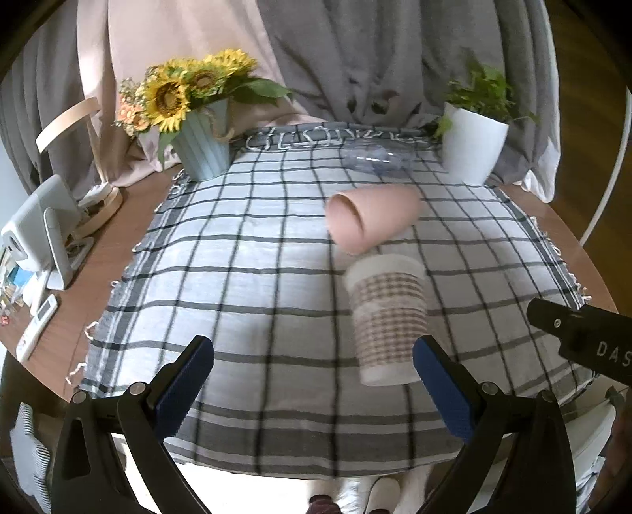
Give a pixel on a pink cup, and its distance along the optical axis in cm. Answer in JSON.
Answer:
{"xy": [371, 223], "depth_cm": 23.9}

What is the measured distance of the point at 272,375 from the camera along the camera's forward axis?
0.636 feet

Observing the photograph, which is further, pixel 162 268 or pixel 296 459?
pixel 162 268

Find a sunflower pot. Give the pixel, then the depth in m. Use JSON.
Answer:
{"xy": [204, 146], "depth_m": 0.388}

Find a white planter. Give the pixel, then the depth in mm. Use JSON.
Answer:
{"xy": [472, 146], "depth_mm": 342}

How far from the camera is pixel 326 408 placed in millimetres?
173

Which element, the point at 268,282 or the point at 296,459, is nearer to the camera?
the point at 296,459

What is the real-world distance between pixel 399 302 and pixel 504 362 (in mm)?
150

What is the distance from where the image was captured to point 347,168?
1.419 feet

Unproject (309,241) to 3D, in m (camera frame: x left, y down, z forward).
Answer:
(0.005, -0.034, 0.303)

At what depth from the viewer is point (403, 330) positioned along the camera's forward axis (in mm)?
159

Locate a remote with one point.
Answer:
(38, 324)

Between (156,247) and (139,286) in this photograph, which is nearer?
(139,286)

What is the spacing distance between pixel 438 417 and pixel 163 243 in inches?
15.94

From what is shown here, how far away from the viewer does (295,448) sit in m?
0.15

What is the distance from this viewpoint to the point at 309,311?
23.6 centimetres

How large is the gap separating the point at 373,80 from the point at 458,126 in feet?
0.73

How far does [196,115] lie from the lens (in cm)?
32.6

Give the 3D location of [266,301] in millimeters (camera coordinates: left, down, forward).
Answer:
(48, 34, 246)

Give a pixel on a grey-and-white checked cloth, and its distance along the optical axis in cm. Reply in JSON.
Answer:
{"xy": [257, 277], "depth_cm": 26.9}

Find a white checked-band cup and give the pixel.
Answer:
[387, 320]

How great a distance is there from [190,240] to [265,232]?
112 millimetres

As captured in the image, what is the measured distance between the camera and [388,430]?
15.5 cm
